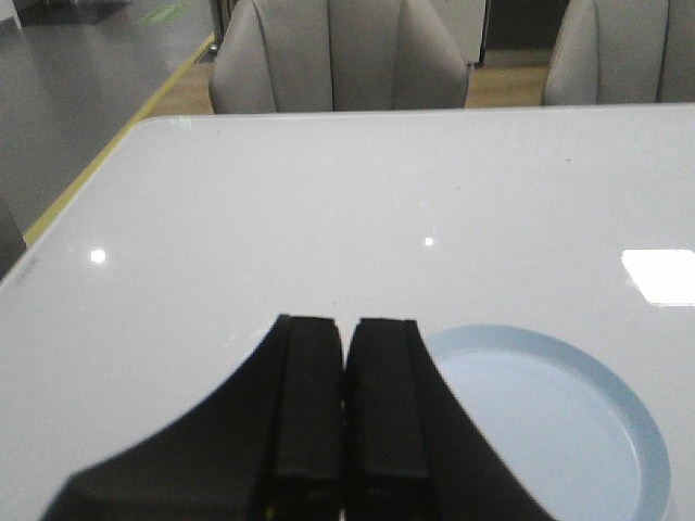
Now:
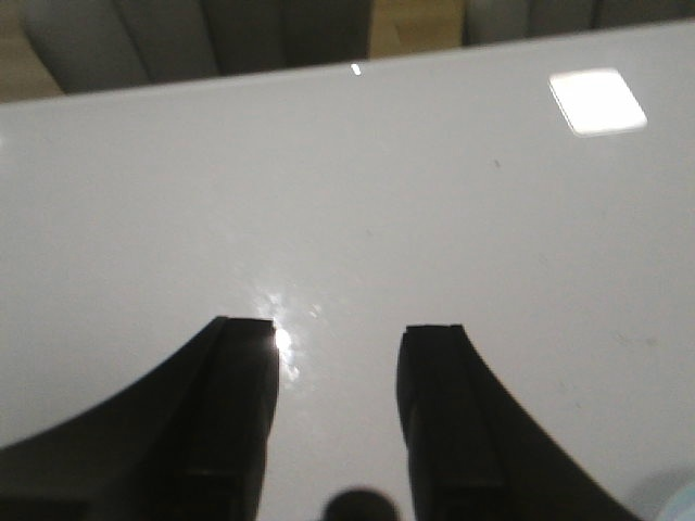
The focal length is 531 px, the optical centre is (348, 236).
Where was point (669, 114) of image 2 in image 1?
out of view
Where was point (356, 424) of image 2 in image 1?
[445, 284]
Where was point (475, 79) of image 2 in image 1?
[549, 113]
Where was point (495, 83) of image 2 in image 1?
[566, 115]
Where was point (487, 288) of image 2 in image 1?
[560, 220]
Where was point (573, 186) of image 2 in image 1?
[636, 171]
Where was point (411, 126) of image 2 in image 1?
[495, 134]
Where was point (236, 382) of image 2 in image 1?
on the gripper
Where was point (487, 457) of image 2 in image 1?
on the gripper
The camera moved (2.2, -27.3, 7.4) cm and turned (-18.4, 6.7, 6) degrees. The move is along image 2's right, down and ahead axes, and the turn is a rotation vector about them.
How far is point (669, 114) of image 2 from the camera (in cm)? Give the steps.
In image 1: out of view, so can't triangulate
Depth: about 62.4 cm
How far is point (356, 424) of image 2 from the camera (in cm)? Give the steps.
In image 1: (445, 284)
Lens distortion: small
With the camera's turn undone = (445, 284) rotated by (18.4, -6.7, -6) degrees = (379, 104)
Disparity in y = 104 - 424 = -320 px
Pixels from centre = 104 - 236 = -132 px
Depth = (focal length * move down - pixels from centre * move ahead) / disparity = (531 * (-27.3) - (-132) * 7.4) / (-320) = (-14496.3 - (-976.8)) / (-320) = -13519.5 / (-320) = 42.2 cm
